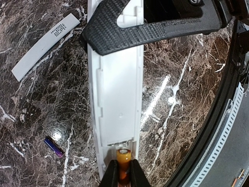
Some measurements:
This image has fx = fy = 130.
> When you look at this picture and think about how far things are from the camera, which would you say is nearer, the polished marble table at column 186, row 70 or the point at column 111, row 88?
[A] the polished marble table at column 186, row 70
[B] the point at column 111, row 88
B
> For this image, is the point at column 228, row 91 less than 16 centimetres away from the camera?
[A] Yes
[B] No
B
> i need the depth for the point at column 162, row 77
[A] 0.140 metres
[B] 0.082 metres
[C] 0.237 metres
C
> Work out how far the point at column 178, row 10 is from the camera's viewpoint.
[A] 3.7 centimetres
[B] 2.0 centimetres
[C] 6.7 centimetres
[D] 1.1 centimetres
C
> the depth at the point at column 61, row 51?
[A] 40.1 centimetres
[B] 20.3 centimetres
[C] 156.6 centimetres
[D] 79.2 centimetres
B
